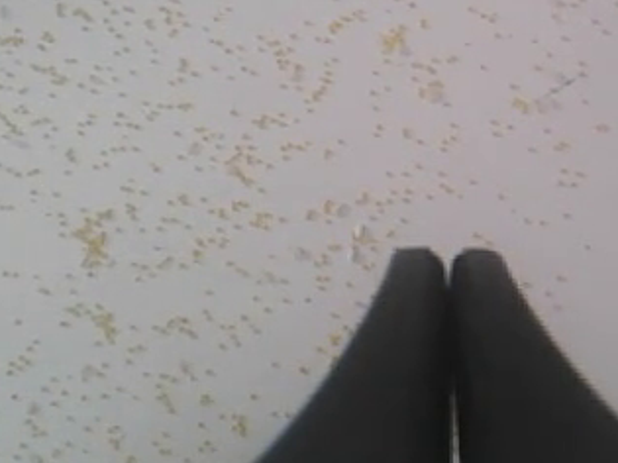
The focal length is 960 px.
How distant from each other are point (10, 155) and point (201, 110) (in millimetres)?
65

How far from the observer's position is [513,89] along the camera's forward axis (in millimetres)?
313

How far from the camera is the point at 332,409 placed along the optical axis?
89 mm

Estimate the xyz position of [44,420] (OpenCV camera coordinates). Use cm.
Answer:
(-8.2, 5.8, 33.2)

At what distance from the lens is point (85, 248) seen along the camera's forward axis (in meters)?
0.334

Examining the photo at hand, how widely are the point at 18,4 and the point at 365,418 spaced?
0.297 m

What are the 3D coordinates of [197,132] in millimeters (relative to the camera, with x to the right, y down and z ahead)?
(-37, -33, 331)

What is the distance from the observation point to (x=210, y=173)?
329 millimetres

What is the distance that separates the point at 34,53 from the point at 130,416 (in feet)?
0.414

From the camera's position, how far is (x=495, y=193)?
0.311 m

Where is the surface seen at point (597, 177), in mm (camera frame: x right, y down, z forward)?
(93, -17, 306)

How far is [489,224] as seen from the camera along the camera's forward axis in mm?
311

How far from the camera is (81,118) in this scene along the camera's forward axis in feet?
1.110

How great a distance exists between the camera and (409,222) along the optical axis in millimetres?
316

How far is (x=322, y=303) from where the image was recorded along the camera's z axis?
319mm

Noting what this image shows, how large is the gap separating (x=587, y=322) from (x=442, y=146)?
0.073 meters

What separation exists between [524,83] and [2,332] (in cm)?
18.8

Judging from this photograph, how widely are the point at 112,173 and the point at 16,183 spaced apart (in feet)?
0.106
